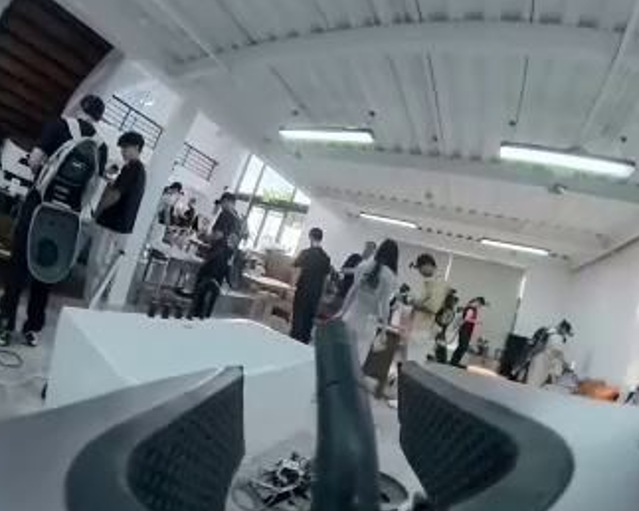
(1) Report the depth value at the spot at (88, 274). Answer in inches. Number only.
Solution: 91.6
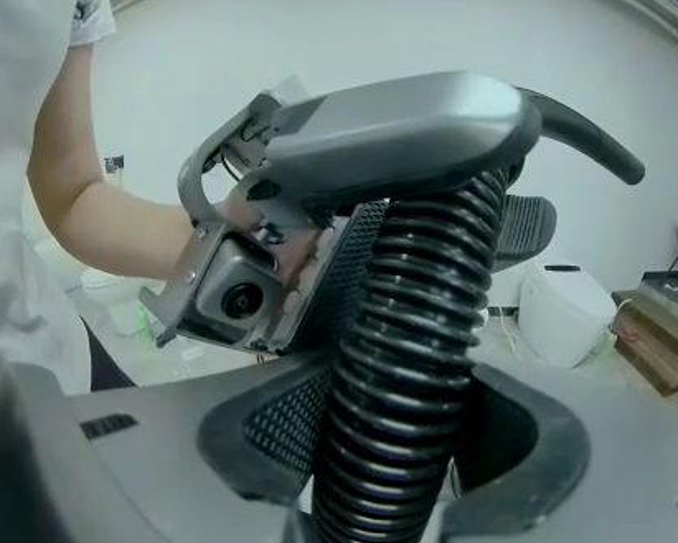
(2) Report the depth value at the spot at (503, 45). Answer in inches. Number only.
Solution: 35.4
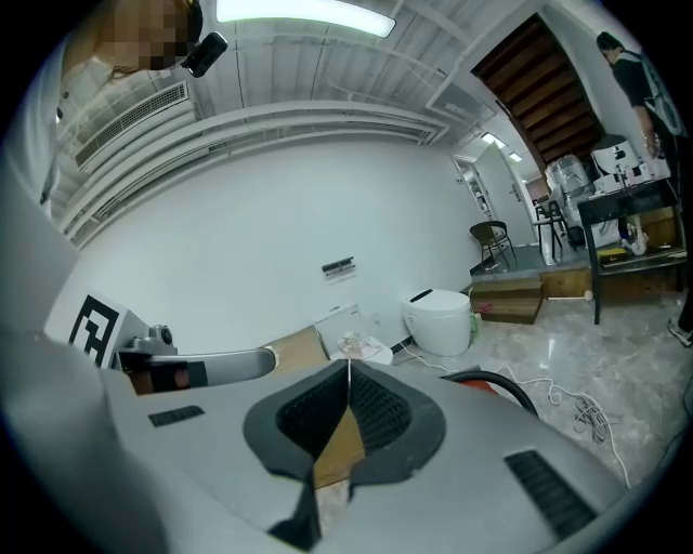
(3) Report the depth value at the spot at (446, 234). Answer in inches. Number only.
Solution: 78.4
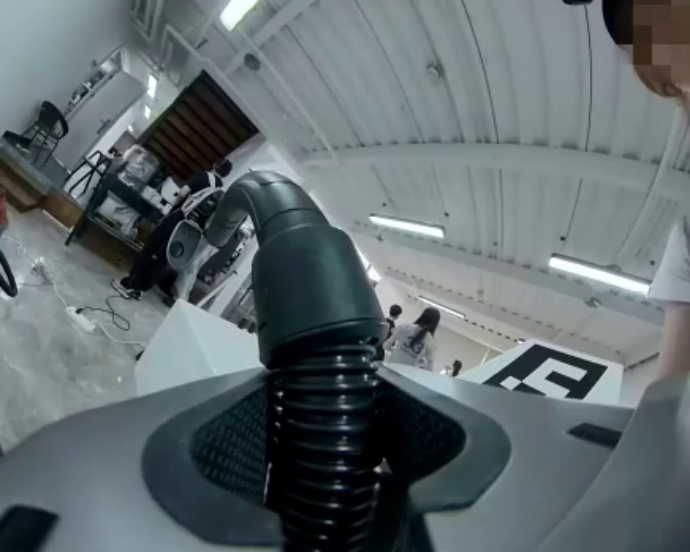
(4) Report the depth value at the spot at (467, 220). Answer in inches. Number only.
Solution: 113.7
